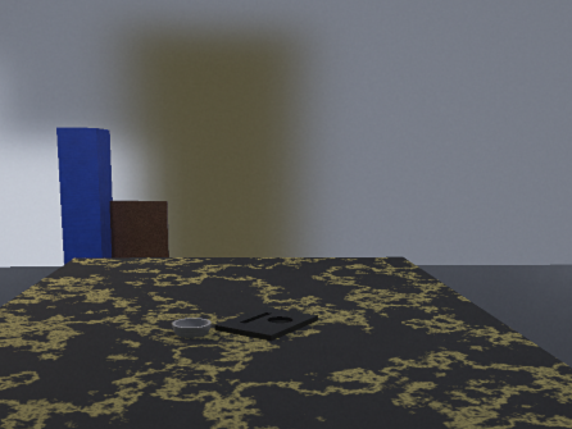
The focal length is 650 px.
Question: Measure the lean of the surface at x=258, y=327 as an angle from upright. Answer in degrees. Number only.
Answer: 86

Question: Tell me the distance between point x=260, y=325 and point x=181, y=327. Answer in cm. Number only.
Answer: 12

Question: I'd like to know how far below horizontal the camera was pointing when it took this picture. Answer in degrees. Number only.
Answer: 6

